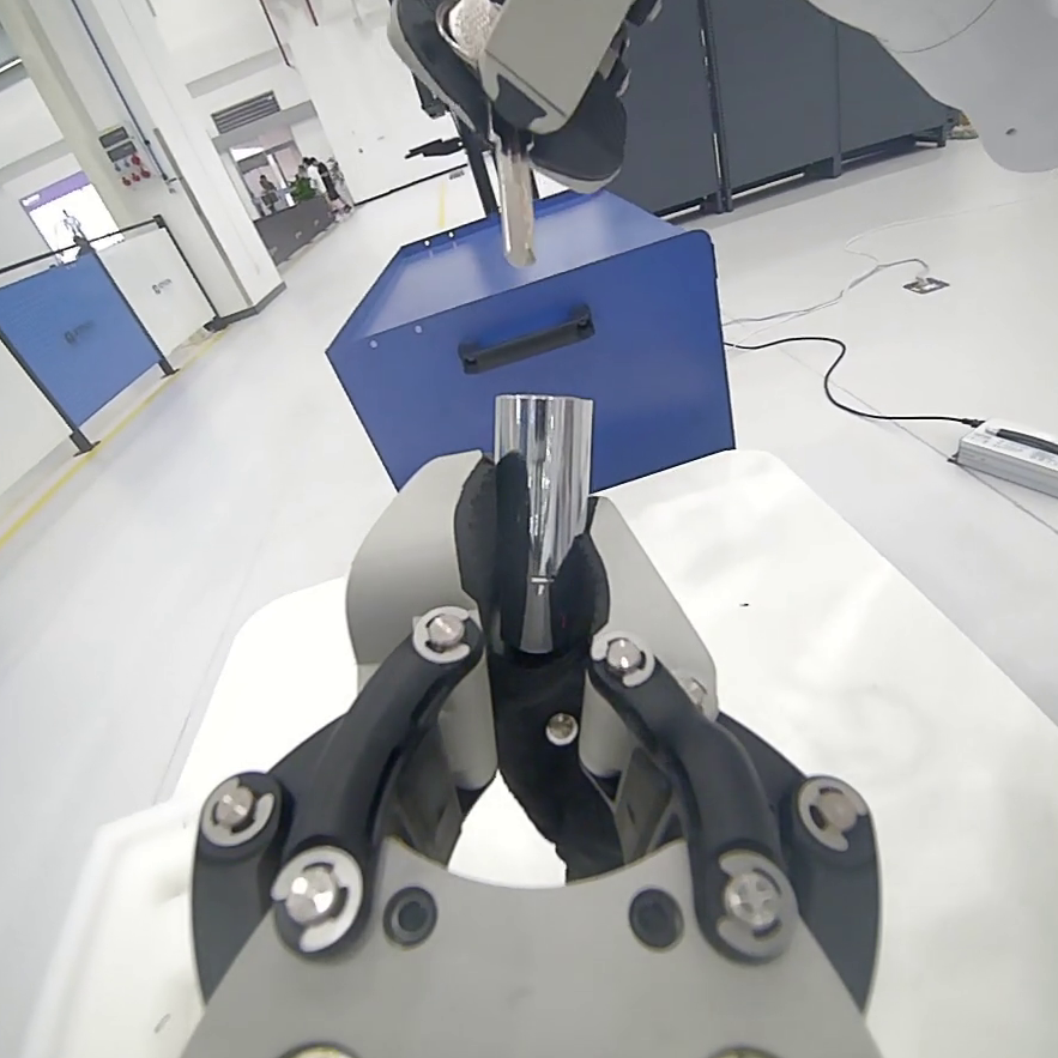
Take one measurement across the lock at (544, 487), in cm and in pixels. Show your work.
Real size ≈ 5.1 cm
Edges: (544, 394), (544, 651)
Size in the image = 651 - 394 = 257 px
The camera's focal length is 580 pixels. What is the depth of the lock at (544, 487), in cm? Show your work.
Distance from the camera = focal length × real size / size in the image = 580 × 5.1 / 257 = 11.5 cm
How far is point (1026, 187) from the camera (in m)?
2.737
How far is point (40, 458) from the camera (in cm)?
334.1
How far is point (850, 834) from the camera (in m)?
0.070
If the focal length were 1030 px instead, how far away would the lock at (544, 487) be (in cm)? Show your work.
Distance from the camera = focal length × real size / size in the image = 1030 × 5.1 / 257 = 20.4 cm
